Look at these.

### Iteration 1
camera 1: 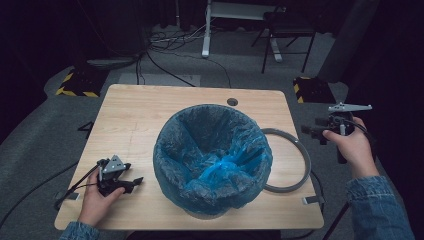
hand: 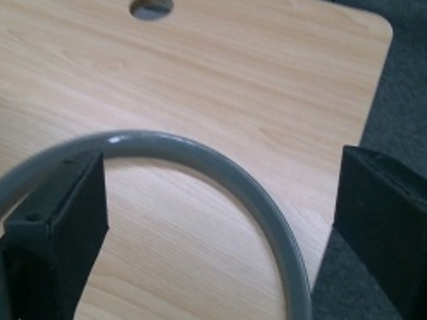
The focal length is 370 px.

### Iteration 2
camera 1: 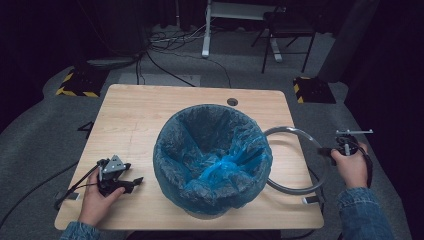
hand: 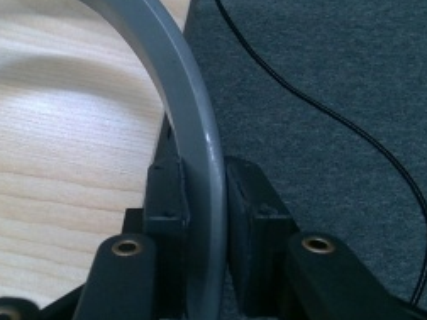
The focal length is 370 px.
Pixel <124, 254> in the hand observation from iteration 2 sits three inches from the camera.
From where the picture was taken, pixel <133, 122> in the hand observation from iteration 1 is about thirteen inches away.
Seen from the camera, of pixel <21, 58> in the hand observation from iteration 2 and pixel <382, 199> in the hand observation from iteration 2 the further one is pixel <382, 199> in the hand observation from iteration 2.
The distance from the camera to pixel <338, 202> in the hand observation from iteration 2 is thirty-three inches.
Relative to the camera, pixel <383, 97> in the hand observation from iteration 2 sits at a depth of thirty-six inches.
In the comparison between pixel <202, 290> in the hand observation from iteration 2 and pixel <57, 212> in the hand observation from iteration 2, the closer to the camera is pixel <202, 290> in the hand observation from iteration 2.
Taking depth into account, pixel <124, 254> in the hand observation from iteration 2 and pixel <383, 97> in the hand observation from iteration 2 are thirty-eight inches apart.
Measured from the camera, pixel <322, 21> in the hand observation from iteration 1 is sixteen inches away.
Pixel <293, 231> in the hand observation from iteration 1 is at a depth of eleven inches.
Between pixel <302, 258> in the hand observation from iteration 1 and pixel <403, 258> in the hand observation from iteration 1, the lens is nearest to pixel <403, 258> in the hand observation from iteration 1.
